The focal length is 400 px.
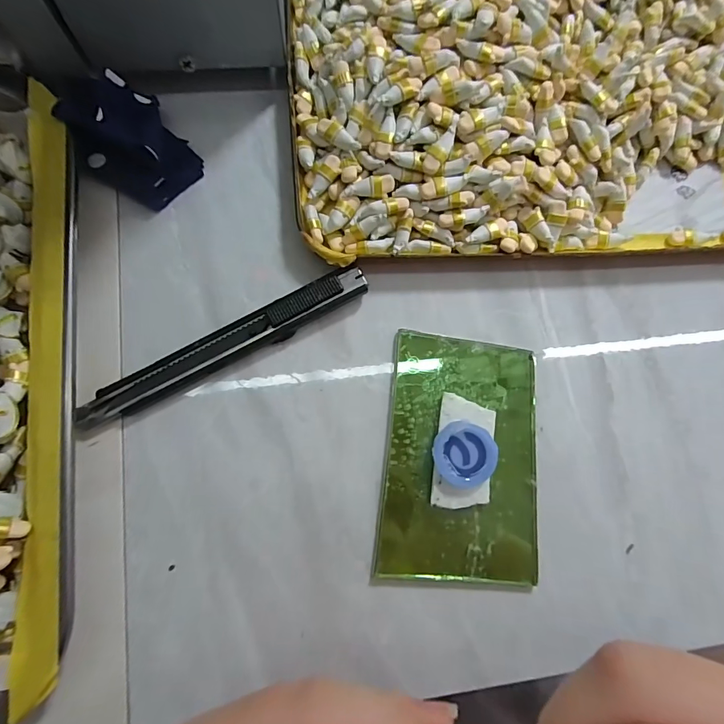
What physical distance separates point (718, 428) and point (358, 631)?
0.625ft

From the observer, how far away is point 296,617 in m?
0.166

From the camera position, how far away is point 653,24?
0.201m

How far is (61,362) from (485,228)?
7.25 inches

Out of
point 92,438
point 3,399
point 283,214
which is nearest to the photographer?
point 3,399

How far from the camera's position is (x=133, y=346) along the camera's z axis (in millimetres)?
181

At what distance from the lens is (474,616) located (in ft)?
0.559

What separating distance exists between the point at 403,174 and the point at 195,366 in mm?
126

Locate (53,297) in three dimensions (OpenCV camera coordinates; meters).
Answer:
(-0.122, -0.026, 0.160)

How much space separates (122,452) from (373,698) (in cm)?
13.3

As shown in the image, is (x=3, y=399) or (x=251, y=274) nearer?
(x=3, y=399)

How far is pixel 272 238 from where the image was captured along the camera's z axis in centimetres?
19.2

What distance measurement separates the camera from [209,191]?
0.636 ft

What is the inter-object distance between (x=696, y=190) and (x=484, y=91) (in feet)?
0.414

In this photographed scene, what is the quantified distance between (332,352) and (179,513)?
9.5cm

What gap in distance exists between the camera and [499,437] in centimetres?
18.0

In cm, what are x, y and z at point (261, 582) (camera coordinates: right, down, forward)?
(-4.2, 9.2, 16.8)

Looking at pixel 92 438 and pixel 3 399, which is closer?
pixel 3 399

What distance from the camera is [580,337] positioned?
0.642 ft

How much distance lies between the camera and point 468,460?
17.4 cm

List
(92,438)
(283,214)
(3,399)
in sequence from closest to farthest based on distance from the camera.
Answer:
(3,399) → (92,438) → (283,214)

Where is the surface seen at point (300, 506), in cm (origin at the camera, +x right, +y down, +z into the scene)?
(-2.6, 6.2, 17.4)
